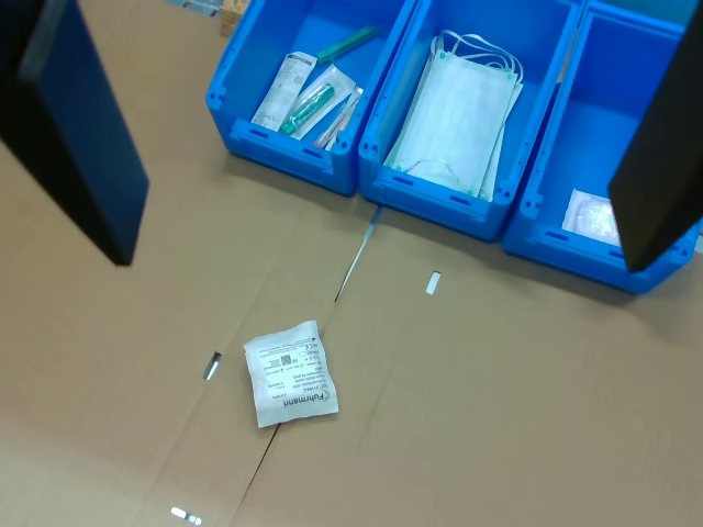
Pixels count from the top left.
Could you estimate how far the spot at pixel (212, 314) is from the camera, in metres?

0.658 m

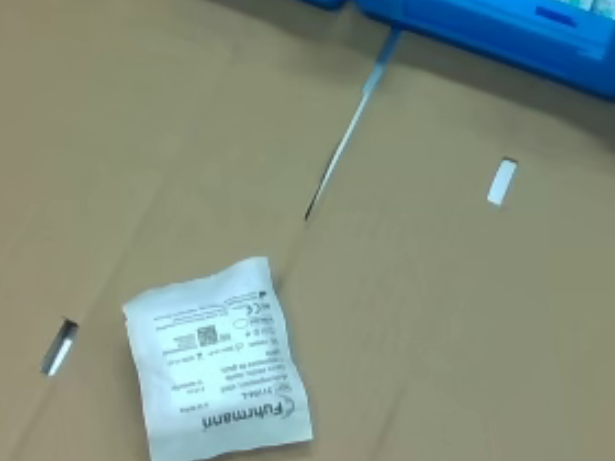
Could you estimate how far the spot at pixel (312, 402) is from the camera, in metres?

0.632 m

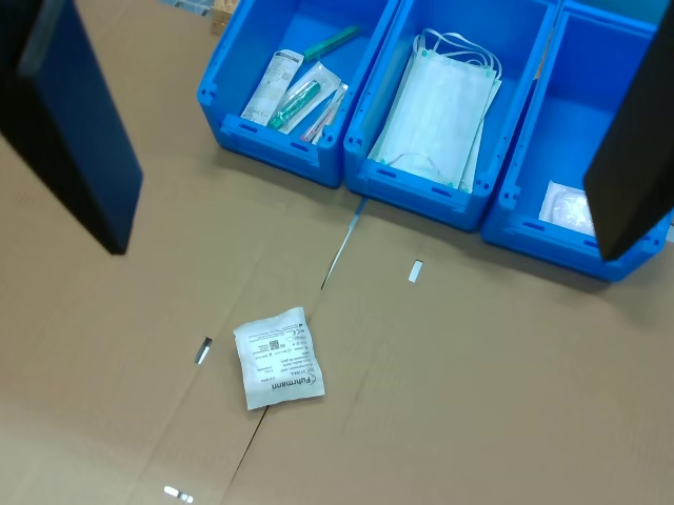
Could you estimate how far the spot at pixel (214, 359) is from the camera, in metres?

0.629 m

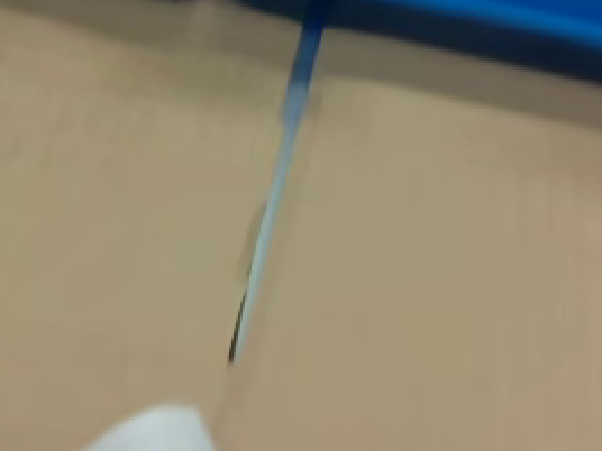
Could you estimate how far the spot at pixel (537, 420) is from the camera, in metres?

0.276 m

